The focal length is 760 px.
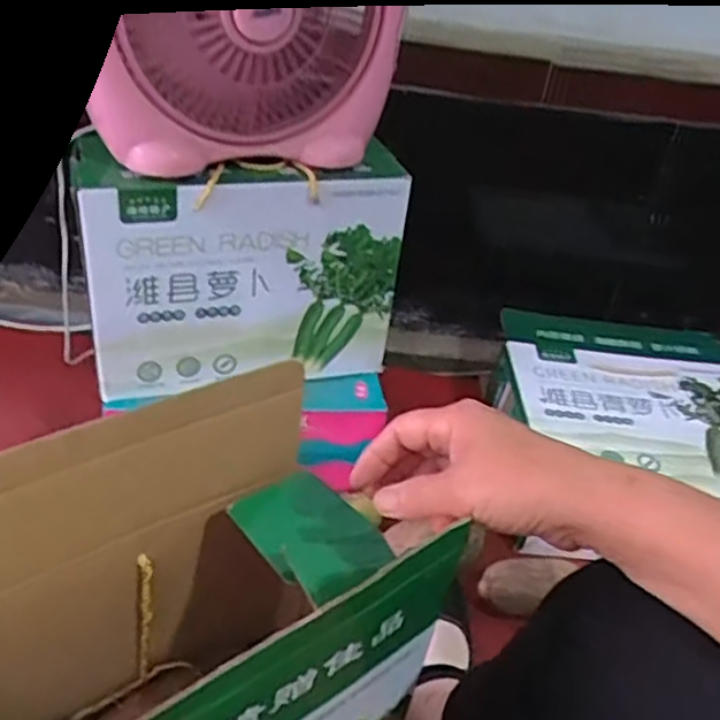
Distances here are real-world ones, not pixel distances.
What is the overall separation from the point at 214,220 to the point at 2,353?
19.38 inches

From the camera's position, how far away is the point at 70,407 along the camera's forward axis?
1.003 metres

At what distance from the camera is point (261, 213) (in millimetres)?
809

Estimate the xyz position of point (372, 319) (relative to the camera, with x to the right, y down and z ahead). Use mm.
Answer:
(15, -51, 948)

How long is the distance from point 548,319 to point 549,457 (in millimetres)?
823

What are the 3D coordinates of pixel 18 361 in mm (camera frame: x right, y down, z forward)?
(-485, 2, 1075)

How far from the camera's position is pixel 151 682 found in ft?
1.704

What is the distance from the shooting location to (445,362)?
1.221m

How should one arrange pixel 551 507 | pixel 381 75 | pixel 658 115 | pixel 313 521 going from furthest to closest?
pixel 658 115 > pixel 381 75 > pixel 313 521 > pixel 551 507

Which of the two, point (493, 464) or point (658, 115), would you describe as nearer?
point (493, 464)

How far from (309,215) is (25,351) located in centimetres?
51.5

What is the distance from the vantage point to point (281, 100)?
80.4 centimetres

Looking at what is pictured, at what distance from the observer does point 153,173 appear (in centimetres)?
76.8

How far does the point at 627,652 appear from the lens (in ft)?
1.140

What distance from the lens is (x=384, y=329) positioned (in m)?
0.967

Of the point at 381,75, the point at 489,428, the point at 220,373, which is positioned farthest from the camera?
the point at 220,373

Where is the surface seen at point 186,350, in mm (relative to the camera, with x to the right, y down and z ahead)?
(-201, -11, 878)

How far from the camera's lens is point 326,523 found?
46.6cm

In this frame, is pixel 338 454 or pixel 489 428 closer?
pixel 489 428

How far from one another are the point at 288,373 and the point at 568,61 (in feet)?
2.692

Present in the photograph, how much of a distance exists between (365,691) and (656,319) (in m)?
1.060

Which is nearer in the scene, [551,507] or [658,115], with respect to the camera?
[551,507]

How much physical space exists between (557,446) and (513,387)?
66.1 centimetres
